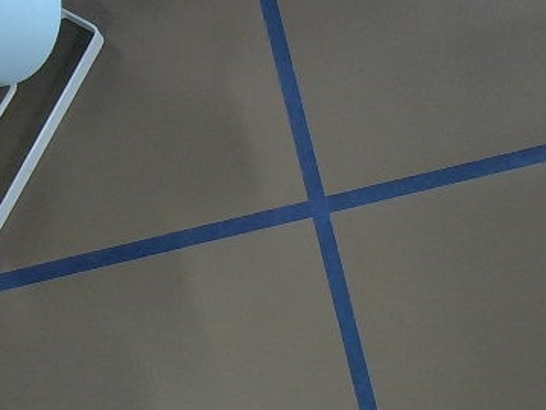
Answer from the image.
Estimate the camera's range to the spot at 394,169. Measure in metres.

0.413

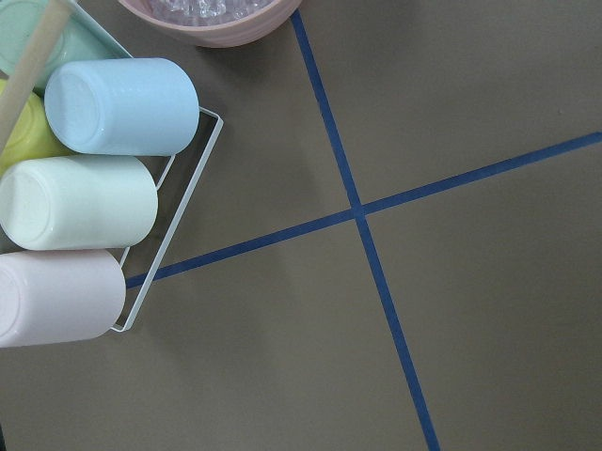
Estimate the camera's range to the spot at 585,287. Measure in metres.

0.393

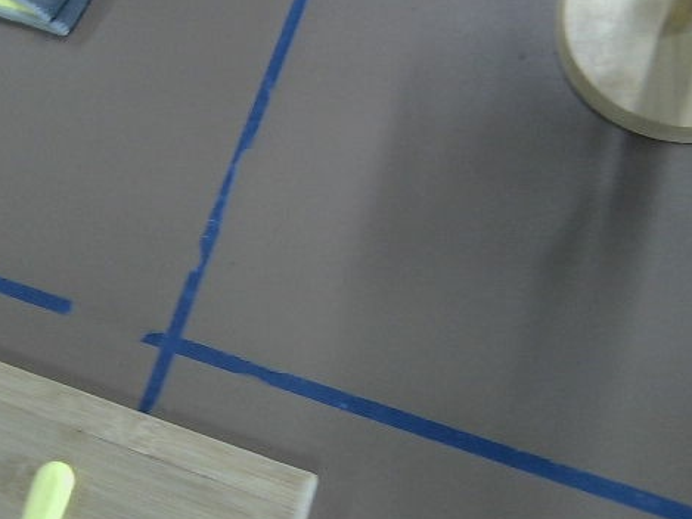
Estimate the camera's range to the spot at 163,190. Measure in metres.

0.445

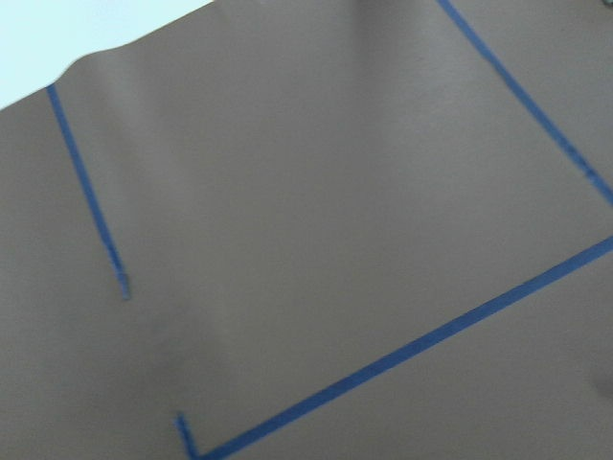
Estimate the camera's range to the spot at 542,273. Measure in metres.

0.350

